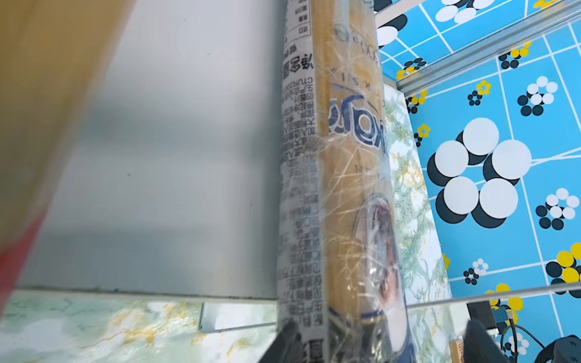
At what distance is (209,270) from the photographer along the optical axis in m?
0.121

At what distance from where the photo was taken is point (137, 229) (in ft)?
0.361

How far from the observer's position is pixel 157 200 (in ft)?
0.377

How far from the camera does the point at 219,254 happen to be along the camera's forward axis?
0.124 metres

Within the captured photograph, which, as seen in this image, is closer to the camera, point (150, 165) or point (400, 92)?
point (150, 165)

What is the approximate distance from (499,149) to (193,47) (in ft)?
2.178

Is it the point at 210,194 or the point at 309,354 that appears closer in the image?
the point at 309,354

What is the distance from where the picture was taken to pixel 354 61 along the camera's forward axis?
14.1 centimetres

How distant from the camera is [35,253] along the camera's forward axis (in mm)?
96

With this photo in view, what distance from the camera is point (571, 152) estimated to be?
51.2 centimetres

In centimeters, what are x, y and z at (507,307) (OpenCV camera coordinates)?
(43.0, 24.0, 60.0)

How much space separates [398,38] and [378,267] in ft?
1.863

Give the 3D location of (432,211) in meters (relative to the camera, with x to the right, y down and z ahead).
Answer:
(0.324, 0.065, 0.710)

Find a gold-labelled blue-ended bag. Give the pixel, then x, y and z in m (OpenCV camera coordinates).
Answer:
[337, 180], at (0.018, -0.001, 0.122)

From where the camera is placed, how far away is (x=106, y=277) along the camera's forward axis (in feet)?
0.339

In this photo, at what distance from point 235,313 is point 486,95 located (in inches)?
24.26

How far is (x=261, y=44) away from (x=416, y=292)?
0.500 m

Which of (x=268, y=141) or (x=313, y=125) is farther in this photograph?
(x=268, y=141)
